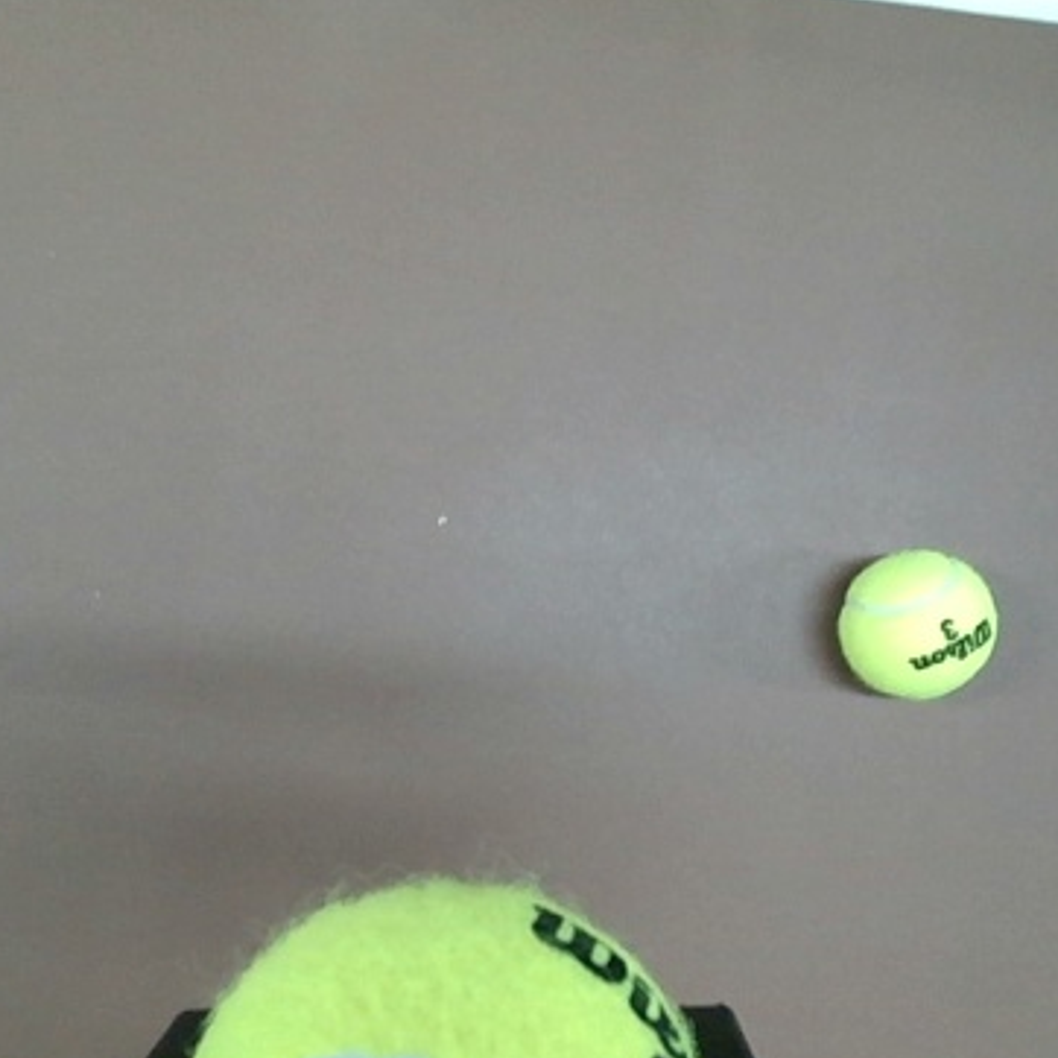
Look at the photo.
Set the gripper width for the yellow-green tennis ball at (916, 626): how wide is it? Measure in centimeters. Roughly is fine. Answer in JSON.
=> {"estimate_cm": 7}
